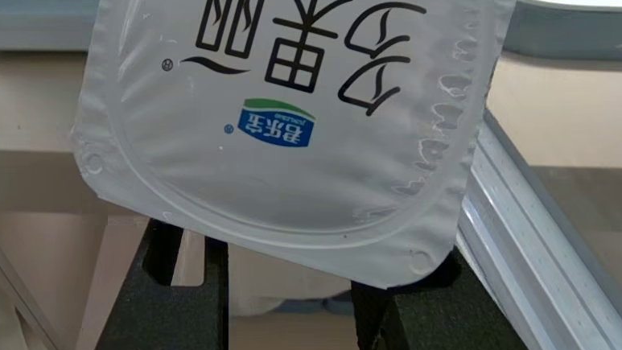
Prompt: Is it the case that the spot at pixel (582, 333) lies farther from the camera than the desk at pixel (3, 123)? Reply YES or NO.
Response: NO

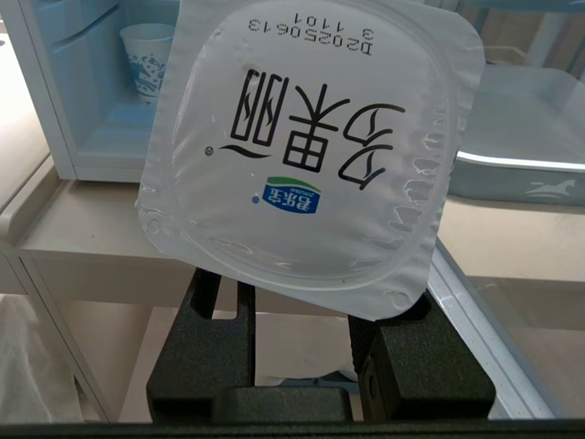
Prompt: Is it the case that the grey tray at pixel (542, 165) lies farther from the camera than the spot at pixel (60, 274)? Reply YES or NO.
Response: YES

